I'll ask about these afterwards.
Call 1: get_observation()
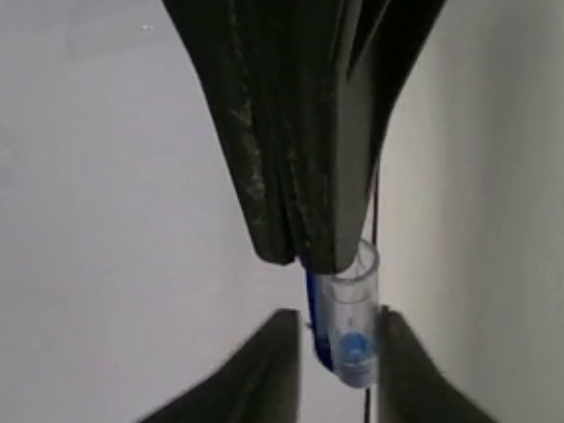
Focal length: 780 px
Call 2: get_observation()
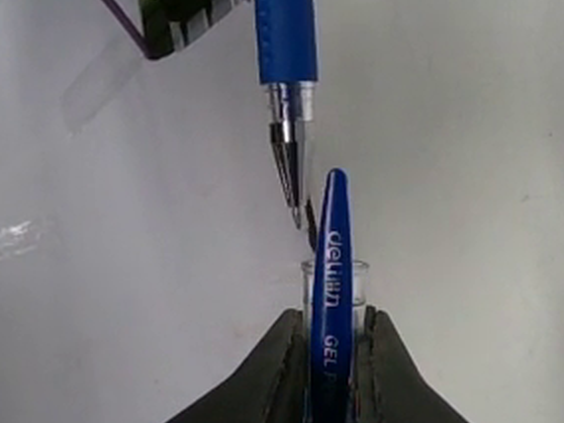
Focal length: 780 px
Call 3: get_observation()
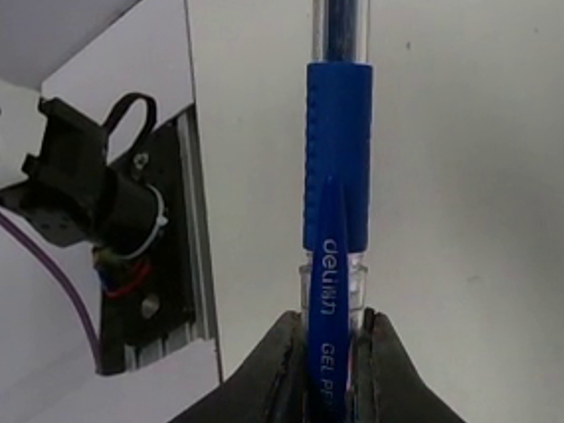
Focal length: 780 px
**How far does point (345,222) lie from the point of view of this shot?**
about 11.6 centimeters

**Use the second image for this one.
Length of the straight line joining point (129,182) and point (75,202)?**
about 9.3 centimeters

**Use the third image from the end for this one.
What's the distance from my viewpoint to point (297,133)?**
about 10.7 centimeters

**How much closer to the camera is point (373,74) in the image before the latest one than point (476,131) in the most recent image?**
9.0 centimeters

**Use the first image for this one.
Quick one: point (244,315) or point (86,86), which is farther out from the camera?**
point (86,86)

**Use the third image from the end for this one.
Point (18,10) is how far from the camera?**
about 64.3 centimeters

